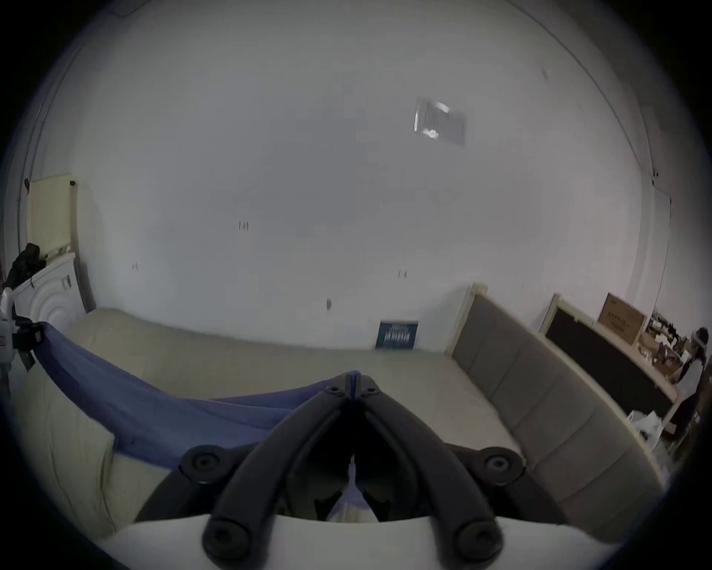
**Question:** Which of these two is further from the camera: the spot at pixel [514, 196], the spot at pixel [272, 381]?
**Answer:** the spot at pixel [514, 196]

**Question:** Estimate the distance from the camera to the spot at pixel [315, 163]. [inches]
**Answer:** 23.2 inches

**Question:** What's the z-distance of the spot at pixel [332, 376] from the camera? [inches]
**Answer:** 25.3 inches

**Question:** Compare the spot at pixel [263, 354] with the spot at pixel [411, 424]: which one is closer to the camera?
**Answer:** the spot at pixel [411, 424]

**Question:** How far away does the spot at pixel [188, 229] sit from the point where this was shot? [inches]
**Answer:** 23.7 inches

